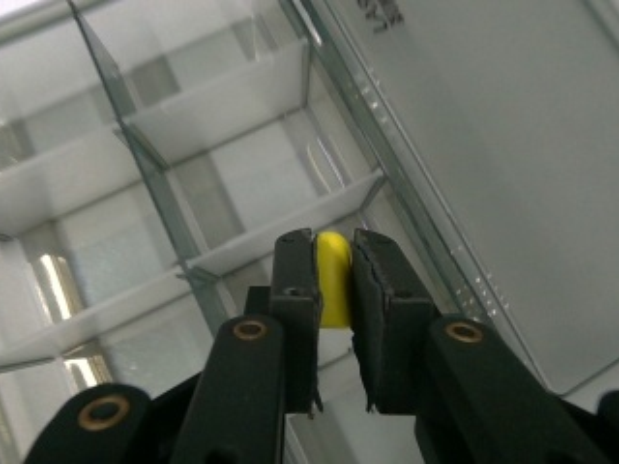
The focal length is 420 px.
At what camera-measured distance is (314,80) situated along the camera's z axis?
15.2cm

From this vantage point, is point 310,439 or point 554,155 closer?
point 310,439

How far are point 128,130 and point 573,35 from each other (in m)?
0.178

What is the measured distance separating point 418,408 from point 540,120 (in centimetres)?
14.2

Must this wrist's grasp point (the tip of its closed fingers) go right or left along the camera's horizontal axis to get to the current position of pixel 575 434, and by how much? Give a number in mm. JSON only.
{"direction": "right", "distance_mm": 27}

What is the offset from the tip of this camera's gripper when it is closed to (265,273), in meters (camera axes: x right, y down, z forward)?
(-0.020, 0.009, 0.044)

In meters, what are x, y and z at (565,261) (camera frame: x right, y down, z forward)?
(0.095, 0.011, 0.160)

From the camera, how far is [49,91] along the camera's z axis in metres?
0.159

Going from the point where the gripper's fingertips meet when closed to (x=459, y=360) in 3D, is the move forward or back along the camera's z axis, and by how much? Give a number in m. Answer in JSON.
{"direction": "back", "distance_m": 0.051}

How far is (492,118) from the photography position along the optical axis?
16.9 centimetres

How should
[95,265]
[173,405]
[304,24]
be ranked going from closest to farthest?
[173,405] < [304,24] < [95,265]

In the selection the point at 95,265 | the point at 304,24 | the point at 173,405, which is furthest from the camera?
the point at 95,265

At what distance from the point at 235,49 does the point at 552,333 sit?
0.164 metres

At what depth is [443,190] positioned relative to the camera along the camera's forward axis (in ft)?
0.535

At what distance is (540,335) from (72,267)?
174 millimetres

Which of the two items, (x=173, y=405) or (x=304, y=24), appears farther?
(x=304, y=24)

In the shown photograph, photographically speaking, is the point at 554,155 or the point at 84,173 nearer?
the point at 84,173

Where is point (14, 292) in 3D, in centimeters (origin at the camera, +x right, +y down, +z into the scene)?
(-11.2, 2.3, 15.3)

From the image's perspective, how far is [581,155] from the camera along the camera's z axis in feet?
0.549

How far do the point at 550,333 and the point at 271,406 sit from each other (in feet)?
0.454

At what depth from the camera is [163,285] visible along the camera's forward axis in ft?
0.402

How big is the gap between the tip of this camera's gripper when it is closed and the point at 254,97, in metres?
0.066

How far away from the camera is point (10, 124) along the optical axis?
16.4cm

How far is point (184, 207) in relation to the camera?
160mm

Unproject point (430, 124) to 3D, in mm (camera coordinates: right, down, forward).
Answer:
(47, -42, 168)

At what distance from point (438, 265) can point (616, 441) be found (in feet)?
0.249

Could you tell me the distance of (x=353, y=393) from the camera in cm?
15.0
